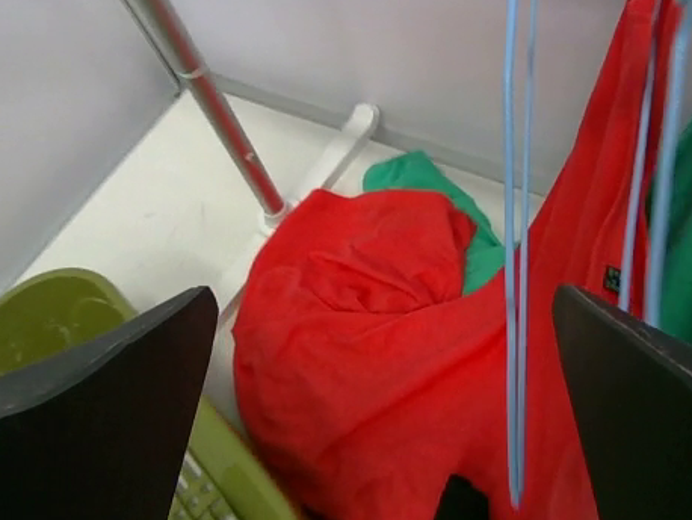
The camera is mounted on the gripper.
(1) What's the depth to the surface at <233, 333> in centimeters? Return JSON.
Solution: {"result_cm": 62.8}
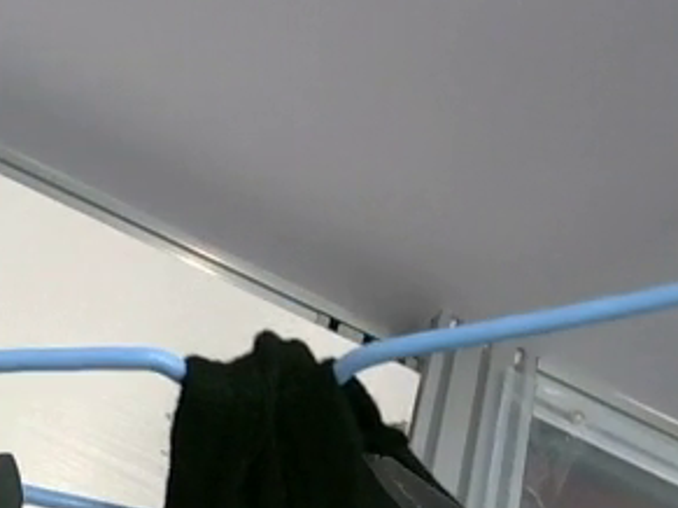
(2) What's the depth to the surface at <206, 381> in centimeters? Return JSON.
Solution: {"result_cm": 15.0}
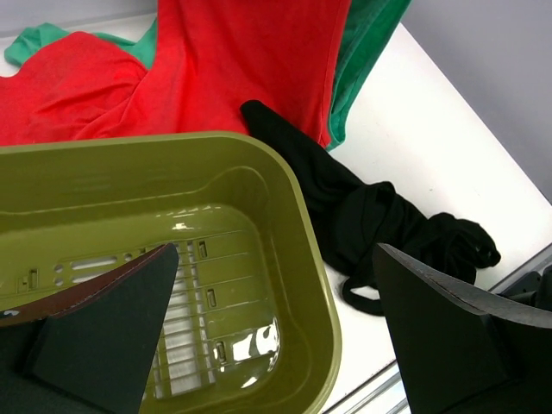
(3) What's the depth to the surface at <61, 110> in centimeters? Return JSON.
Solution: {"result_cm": 46.5}
